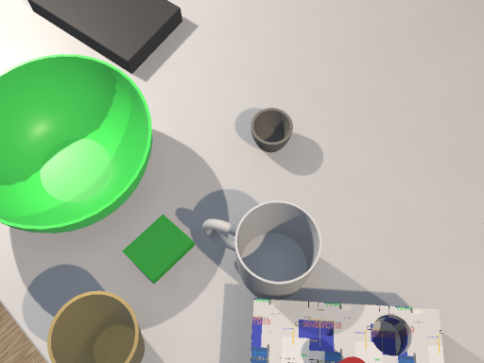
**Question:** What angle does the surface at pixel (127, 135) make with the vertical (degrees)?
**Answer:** 45

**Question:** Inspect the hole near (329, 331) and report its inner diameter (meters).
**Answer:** 0.008

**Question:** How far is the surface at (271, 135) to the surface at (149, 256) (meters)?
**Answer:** 0.196

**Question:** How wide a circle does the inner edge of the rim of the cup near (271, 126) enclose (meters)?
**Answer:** 0.041

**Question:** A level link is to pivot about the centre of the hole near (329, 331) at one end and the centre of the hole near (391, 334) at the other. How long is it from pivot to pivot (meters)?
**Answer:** 0.056

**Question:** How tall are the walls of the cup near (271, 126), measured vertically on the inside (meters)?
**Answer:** 0.029

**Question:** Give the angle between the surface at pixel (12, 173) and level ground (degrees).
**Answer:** 41

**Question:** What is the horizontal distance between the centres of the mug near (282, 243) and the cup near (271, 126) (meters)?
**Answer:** 0.150

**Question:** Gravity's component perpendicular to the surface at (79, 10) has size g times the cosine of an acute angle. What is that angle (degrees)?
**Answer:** 0

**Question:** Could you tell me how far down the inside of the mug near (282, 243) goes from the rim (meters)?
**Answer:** 0.083

